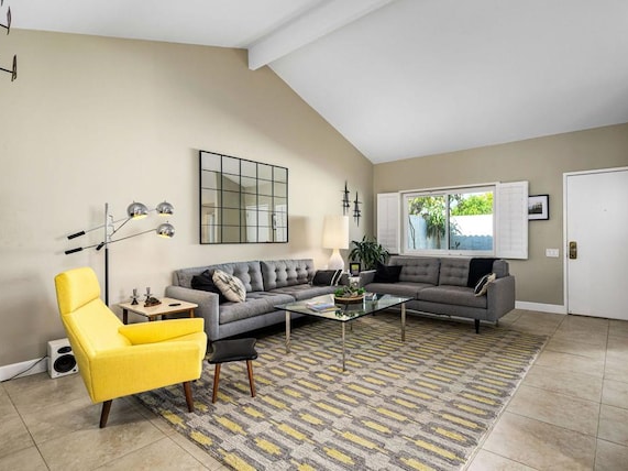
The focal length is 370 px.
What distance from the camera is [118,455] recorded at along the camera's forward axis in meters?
2.05

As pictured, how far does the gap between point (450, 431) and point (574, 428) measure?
0.78m

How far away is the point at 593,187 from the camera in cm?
499

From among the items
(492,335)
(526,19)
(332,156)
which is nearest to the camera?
(526,19)

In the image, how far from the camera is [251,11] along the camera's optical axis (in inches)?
149

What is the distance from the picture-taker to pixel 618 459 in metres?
1.89

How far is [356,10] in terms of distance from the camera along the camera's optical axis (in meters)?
3.62

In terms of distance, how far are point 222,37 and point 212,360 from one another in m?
3.69

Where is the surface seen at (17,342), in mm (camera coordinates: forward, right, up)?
(3217, -2536, -918)

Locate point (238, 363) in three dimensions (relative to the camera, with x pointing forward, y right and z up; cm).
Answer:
(343, -70, -120)

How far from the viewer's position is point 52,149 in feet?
11.1

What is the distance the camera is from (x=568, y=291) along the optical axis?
5215 mm

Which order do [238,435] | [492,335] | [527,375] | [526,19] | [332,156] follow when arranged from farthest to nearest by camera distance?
[332,156]
[492,335]
[526,19]
[527,375]
[238,435]

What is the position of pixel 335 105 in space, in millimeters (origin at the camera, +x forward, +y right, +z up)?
(5792, 355, 2069)

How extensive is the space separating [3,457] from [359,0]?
439cm

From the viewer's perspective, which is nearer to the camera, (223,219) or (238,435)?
(238,435)

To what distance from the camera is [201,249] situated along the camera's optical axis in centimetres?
454

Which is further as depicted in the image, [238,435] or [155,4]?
[155,4]

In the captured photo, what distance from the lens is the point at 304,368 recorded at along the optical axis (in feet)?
10.7

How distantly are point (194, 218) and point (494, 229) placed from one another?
456 cm

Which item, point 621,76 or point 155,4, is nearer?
point 155,4

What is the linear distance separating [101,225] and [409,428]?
3.32 meters

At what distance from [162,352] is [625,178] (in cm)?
588
